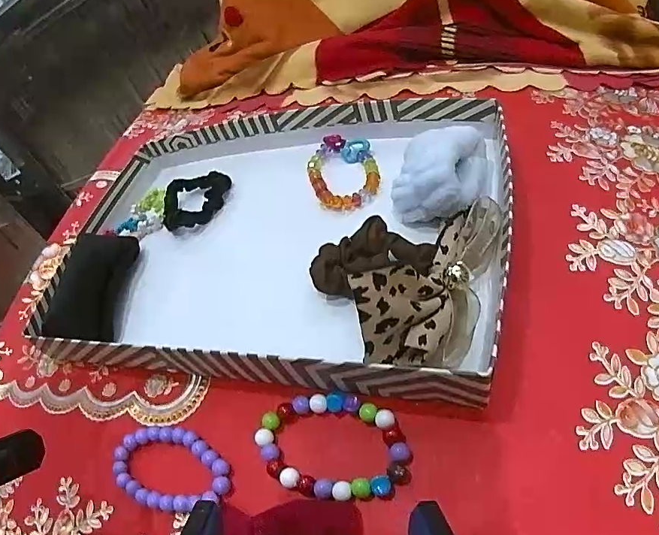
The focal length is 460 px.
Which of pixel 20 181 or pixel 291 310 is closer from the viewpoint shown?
pixel 291 310

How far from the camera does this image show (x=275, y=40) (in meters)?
0.509

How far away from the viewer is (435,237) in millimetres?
283

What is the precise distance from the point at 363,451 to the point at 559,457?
0.095 meters

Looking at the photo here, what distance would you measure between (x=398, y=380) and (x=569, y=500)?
0.318ft

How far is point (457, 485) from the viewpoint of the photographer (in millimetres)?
186

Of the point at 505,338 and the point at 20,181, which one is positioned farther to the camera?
the point at 20,181

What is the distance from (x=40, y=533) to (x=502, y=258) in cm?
32.8

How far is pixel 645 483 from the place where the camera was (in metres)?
0.159

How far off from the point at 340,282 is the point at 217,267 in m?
0.106

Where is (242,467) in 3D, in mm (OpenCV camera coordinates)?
(-45, 102, 219)

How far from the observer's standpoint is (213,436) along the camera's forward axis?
23.6cm

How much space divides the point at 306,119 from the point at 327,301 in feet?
0.582

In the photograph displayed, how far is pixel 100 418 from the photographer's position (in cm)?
26.9

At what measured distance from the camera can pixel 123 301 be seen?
0.334 metres

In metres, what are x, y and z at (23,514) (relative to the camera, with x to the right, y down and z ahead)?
(-0.216, 0.157, 0.236)

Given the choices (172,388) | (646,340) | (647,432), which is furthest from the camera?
(172,388)

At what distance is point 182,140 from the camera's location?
0.418 meters

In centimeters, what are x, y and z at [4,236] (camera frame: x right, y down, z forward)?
(-97.4, -16.4, 117.5)

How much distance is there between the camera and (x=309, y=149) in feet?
1.266

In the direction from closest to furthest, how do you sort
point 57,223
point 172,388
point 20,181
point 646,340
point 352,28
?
point 646,340 → point 172,388 → point 352,28 → point 20,181 → point 57,223

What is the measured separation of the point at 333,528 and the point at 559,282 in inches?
7.16
